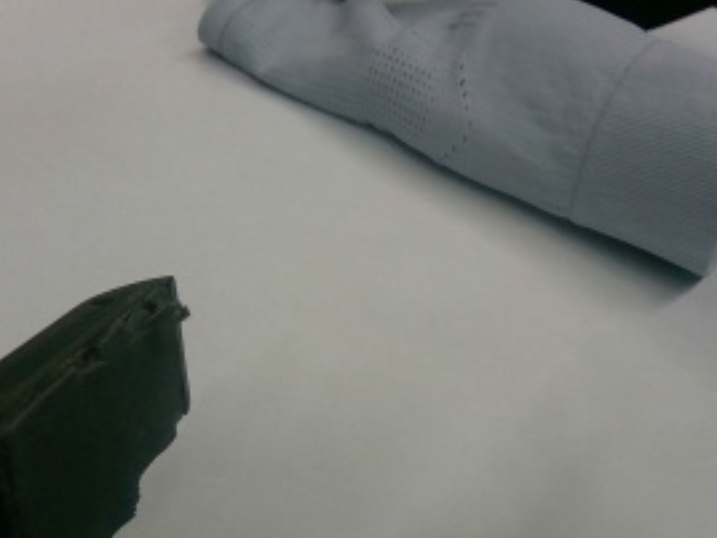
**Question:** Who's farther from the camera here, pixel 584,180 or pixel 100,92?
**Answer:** Pixel 100,92

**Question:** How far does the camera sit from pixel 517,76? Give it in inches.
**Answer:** Around 9.1 in

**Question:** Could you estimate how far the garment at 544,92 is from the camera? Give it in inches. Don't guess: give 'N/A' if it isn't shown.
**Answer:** Around 8.9 in

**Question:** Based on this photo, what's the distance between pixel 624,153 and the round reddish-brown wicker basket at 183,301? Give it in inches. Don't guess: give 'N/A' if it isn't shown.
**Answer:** N/A

